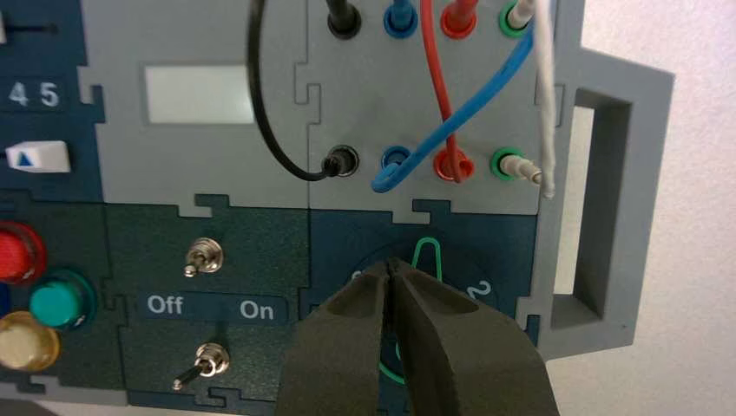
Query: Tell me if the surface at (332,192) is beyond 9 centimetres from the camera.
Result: yes
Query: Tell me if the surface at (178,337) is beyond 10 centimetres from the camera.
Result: yes
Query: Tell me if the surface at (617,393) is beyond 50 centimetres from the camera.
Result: no
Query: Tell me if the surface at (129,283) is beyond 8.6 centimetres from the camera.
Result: yes
